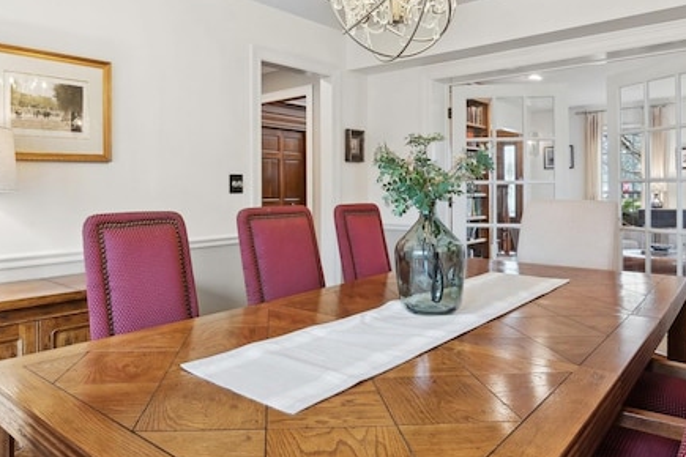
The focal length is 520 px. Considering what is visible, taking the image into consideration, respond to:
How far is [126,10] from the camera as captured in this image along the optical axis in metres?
2.54

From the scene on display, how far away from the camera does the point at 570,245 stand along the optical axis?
285cm

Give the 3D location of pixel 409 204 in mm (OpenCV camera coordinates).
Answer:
(194, -76, 1578)

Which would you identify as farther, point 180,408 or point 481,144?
point 481,144

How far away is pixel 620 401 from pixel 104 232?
1.35m

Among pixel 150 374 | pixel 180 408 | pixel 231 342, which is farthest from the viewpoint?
pixel 231 342

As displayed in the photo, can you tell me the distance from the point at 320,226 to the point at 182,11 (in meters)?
1.95

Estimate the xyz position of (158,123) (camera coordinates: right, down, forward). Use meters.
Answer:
(-1.01, -0.58, 2.72)

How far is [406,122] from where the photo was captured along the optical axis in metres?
4.06

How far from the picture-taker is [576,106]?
24.0 feet

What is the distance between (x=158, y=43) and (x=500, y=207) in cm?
281

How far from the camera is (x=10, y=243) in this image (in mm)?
2163

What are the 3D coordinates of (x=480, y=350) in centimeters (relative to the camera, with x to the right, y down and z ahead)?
(32, 28, 128)

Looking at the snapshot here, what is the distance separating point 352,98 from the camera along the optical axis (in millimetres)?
4088

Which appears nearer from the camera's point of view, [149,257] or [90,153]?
[149,257]

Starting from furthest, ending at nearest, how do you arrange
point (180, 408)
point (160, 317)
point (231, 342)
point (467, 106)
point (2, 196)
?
point (467, 106) → point (2, 196) → point (160, 317) → point (231, 342) → point (180, 408)

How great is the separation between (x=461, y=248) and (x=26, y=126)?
1930mm

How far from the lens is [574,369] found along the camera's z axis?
1161mm

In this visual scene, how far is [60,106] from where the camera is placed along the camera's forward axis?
229cm

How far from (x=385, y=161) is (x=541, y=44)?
8.07ft

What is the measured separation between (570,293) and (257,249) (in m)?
1.15

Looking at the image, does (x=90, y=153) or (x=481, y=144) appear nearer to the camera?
(x=90, y=153)

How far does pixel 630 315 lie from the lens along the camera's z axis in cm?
165
